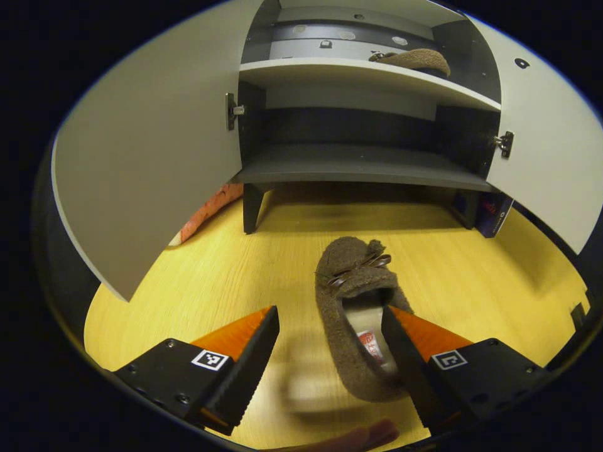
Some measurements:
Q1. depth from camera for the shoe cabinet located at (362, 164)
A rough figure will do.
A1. 28 centimetres

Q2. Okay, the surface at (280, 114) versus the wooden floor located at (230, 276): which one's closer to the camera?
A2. the wooden floor located at (230, 276)

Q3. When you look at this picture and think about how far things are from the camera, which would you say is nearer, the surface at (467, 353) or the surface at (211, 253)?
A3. the surface at (467, 353)

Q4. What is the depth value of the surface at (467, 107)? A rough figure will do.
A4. 25 centimetres

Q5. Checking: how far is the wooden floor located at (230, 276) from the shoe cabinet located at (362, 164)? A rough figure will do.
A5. 27 centimetres

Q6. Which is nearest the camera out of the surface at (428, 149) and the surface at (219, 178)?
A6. the surface at (219, 178)

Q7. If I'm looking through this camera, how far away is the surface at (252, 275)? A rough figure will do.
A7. 26 centimetres

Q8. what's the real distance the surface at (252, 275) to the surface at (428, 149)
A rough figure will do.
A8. 58 centimetres

